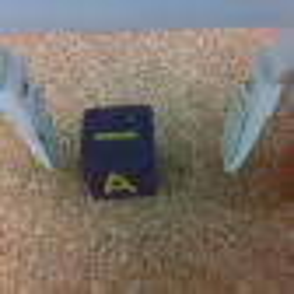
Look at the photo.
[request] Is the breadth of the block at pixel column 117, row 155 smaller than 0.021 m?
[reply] no
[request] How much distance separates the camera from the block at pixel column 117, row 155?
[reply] roughly 0.168 m
